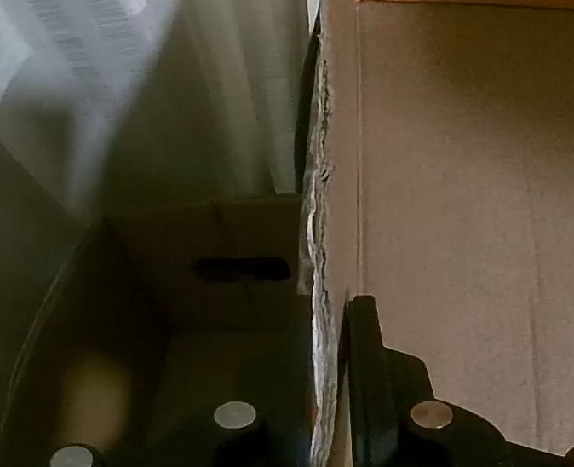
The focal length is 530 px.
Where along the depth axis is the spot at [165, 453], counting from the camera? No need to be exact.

77 millimeters.

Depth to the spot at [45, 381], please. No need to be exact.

321 millimeters.

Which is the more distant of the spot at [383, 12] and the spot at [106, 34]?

The spot at [106, 34].

